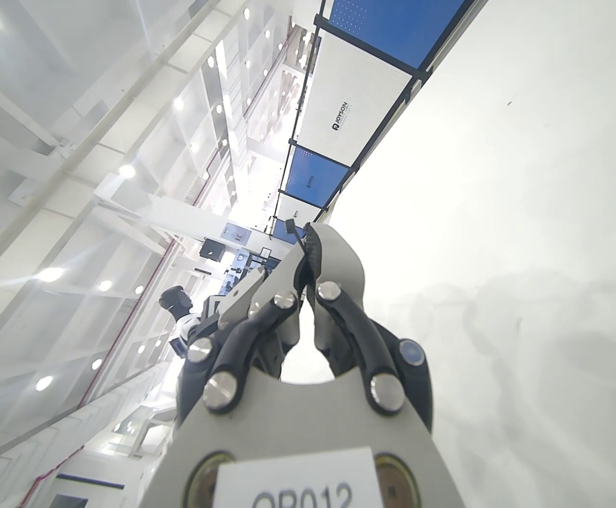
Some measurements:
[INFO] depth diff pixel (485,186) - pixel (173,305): -1.19 meters.
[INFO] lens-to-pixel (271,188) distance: 5.43 meters.
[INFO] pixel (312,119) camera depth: 2.06 meters.
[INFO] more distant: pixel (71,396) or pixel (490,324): Pixel (71,396).
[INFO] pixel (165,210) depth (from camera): 3.47 meters.
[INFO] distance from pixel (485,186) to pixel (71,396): 6.11 meters.
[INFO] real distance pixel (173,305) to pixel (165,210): 2.79 meters.
